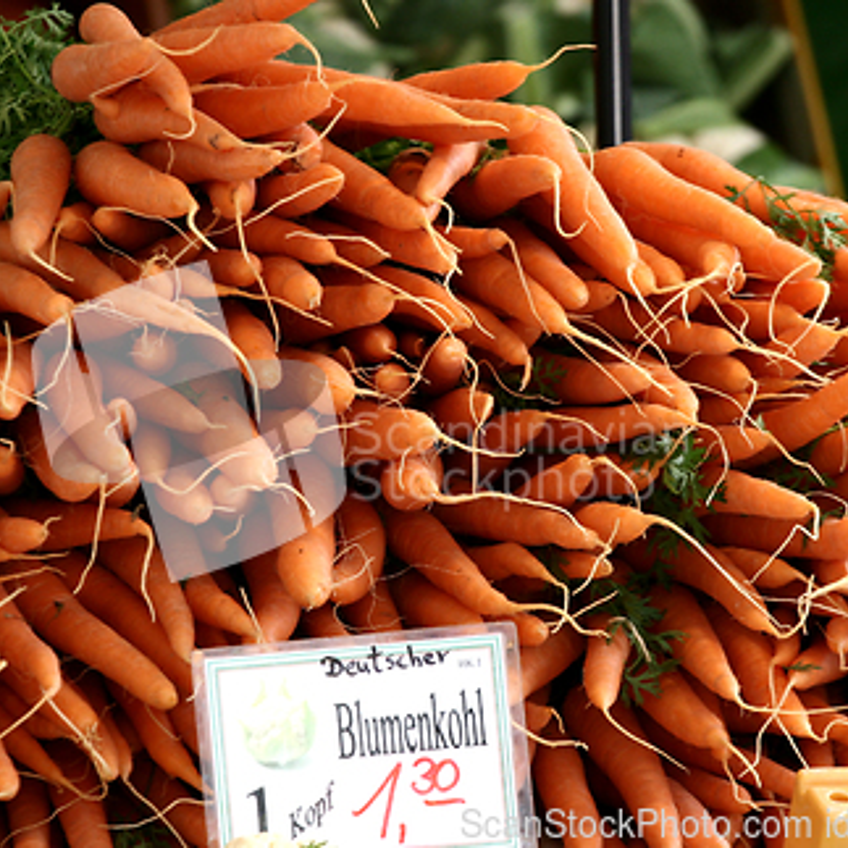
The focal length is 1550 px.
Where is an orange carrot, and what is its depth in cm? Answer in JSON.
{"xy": [699, 213], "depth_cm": 85.9}
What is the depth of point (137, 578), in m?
0.797
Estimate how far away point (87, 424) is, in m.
0.751
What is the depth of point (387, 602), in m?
0.825
